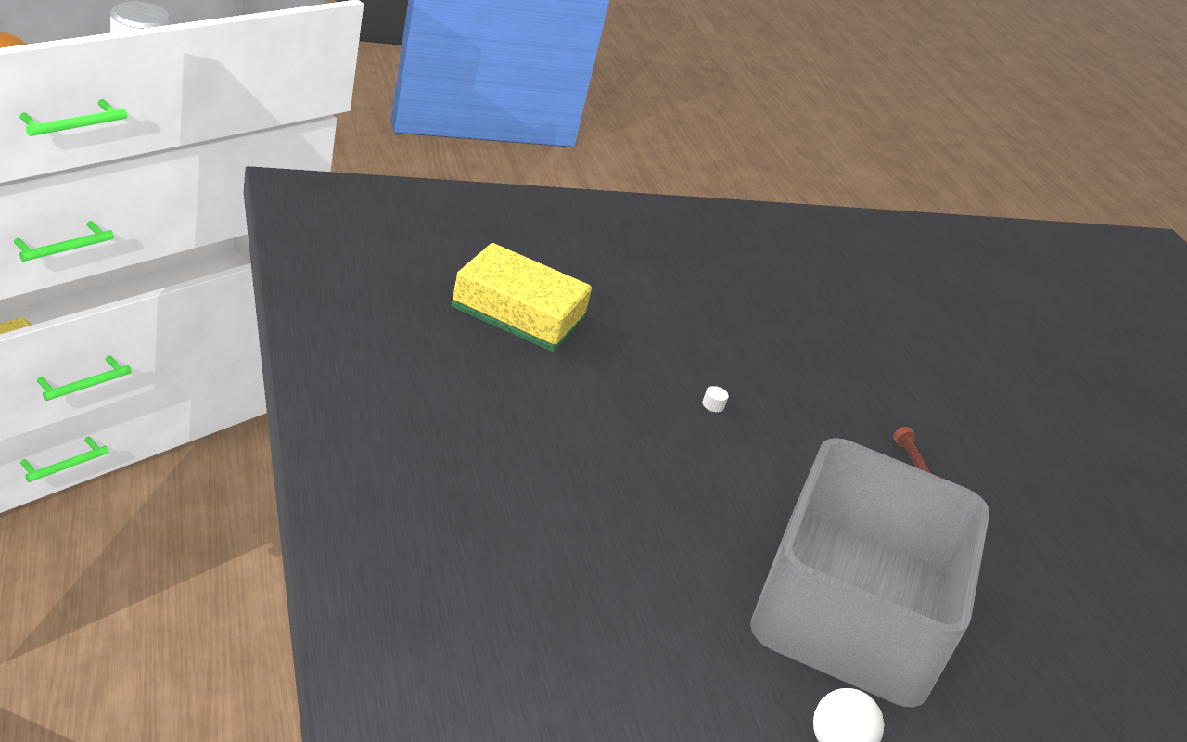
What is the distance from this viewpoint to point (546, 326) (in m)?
1.004

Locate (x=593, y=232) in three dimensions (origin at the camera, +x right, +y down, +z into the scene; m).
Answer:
(0.000, -0.124, 1.177)

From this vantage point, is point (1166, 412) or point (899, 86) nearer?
point (1166, 412)

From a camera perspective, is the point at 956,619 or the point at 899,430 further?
the point at 899,430

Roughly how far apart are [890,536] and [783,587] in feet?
0.503

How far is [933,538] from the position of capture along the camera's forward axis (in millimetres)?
899

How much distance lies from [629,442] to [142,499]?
41.27 inches

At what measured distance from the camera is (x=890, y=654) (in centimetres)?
78.3

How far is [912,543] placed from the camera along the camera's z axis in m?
0.908

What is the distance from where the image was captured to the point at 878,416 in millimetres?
1044

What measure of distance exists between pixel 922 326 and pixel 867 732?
52.1cm

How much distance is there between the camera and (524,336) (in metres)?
1.017

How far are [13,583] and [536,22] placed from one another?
1.565 m

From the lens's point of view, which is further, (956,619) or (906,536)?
(906,536)

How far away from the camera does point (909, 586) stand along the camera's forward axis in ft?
2.904

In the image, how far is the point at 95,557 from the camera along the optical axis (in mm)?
1674

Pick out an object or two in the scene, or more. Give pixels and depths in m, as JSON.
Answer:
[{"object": "bolt", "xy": [907, 441], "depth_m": 1.006}, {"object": "bin", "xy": [880, 553], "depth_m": 0.906}]

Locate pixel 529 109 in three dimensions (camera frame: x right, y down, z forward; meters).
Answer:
(-0.138, -0.557, 2.806)
